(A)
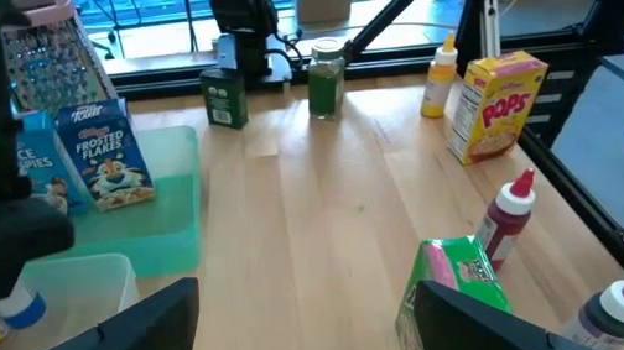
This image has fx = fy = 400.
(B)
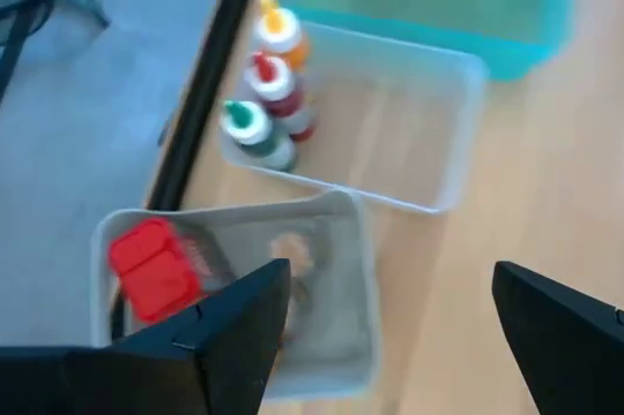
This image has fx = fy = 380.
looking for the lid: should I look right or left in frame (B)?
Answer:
left
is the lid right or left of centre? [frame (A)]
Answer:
right
